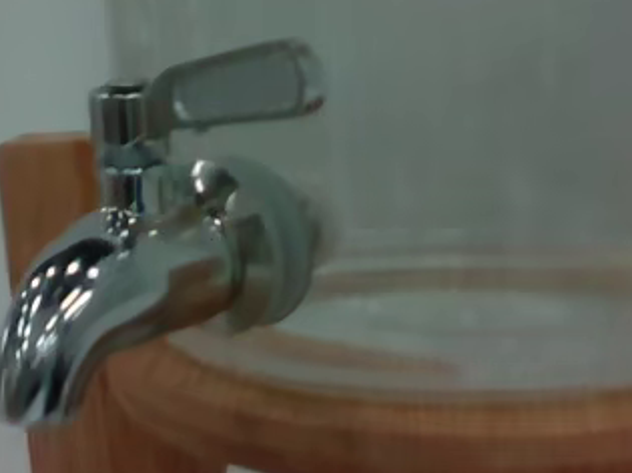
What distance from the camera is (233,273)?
21.3 centimetres

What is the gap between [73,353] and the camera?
193 millimetres

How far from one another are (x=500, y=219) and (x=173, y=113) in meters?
0.061

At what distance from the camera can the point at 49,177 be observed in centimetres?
28.5

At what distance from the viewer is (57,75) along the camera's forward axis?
1.704 ft

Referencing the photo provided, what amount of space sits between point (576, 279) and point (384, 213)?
3.5 cm

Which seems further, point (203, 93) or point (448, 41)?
point (448, 41)

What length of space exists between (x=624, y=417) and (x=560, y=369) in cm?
1.3

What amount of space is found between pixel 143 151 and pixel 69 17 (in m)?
0.323

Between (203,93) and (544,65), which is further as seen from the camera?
(544,65)

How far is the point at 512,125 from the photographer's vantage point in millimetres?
212

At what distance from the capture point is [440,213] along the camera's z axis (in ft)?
0.710

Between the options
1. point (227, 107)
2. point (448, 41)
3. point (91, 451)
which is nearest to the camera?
point (227, 107)

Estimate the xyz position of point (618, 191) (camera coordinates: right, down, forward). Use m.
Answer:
(0.052, -0.008, 0.217)

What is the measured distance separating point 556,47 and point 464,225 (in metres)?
0.034

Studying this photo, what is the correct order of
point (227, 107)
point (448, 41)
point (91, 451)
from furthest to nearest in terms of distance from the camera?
point (91, 451), point (448, 41), point (227, 107)

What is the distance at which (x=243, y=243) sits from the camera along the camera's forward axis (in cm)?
21.2

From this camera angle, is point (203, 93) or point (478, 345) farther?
point (478, 345)

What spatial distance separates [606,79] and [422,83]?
0.033 metres

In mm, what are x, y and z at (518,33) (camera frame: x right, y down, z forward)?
(34, -34, 208)

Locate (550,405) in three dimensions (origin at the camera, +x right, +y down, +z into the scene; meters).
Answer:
(0.040, 0.029, 0.216)

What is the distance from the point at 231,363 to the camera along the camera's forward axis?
0.233m

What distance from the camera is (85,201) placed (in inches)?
11.17
